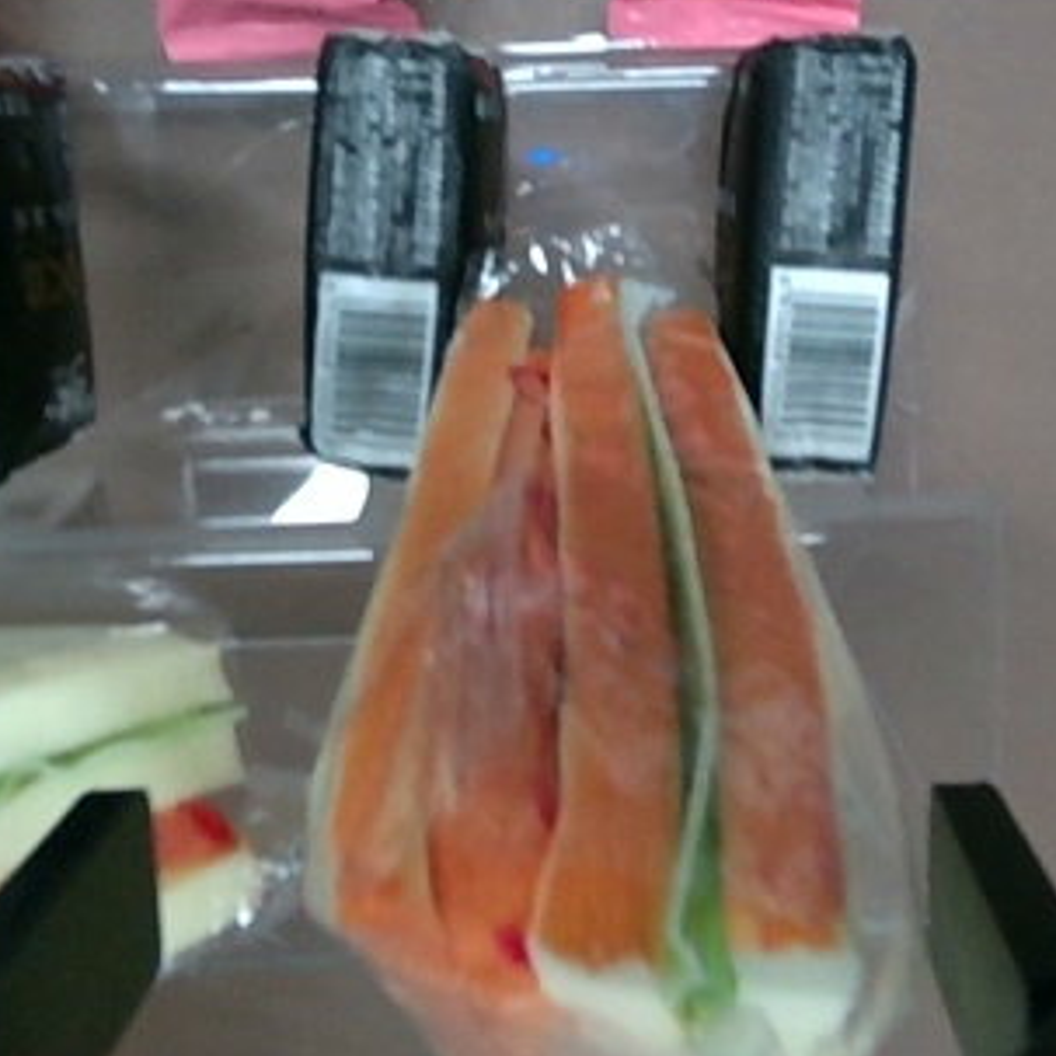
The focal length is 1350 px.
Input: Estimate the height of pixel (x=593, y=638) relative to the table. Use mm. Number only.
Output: 231
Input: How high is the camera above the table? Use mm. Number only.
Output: 368
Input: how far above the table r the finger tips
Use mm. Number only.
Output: 221
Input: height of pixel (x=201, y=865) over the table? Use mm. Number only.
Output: 164
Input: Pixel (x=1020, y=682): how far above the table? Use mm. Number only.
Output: 0
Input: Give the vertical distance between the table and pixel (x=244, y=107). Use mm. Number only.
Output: 0
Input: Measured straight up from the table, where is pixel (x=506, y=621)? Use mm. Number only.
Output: 226
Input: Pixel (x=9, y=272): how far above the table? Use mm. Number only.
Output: 134
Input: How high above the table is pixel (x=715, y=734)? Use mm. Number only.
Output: 245
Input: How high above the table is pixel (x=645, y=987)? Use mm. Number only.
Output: 261
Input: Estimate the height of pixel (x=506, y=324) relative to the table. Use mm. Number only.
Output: 158
